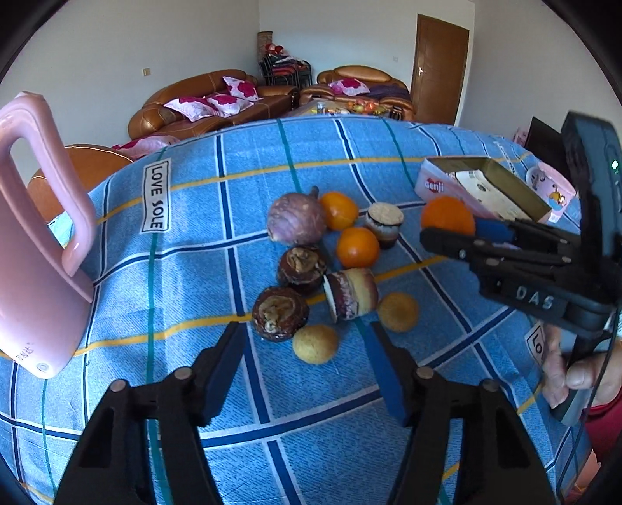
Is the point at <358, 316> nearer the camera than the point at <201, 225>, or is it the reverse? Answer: The point at <358, 316>.
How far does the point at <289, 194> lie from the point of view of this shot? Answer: Approximately 18.2 cm.
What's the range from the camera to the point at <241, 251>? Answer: Approximately 20.3 cm.
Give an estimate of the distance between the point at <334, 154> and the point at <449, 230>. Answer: Approximately 18.3 cm.
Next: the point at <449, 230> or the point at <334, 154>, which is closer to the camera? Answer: The point at <449, 230>.
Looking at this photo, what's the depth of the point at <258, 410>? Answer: Approximately 11.6 cm.
